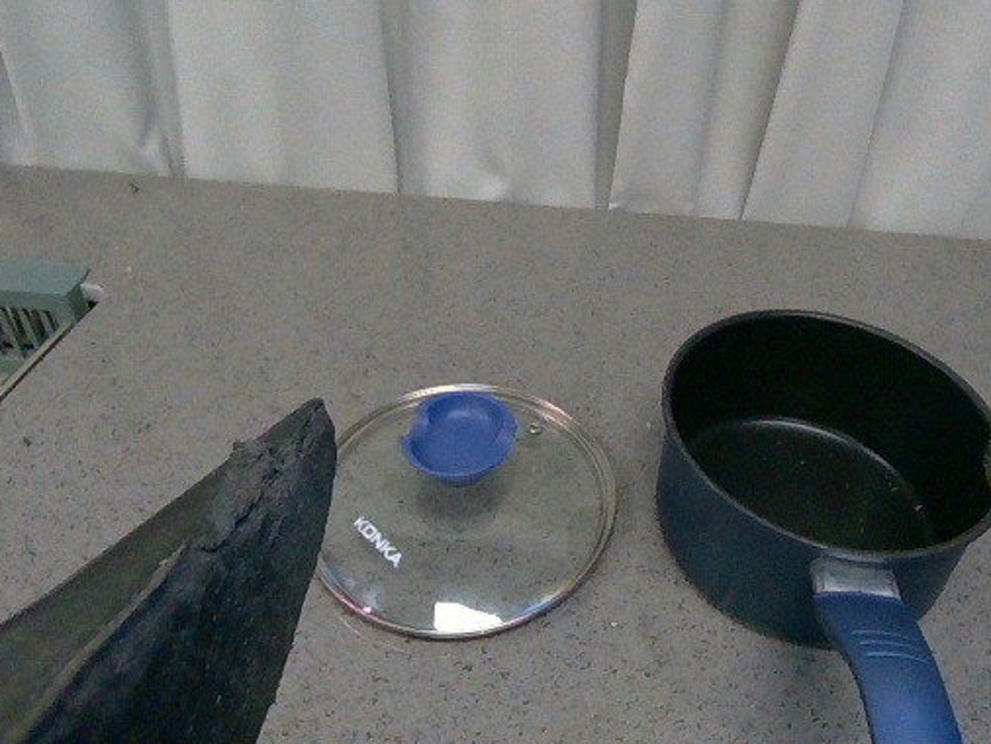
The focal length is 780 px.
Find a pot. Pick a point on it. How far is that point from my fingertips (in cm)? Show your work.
Where the fingertips would meet: pixel (662, 429), depth ≈ 10.2 cm
Pot: pixel (825, 498), depth ≈ 44.7 cm
Ahead = object depth − fingertip depth = 44.7 − 10.2 = 34.5 cm
Right of the fingertips ≈ 12.9 cm
Down from the fingertips ≈ 10.2 cm
Total distance = √(ahead² + right² + down²) = √(34.5² + 12.9² + 10.2²) = 38.2 cm
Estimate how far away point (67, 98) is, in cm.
69.7
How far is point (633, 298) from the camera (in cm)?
61.5
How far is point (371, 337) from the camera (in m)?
0.553
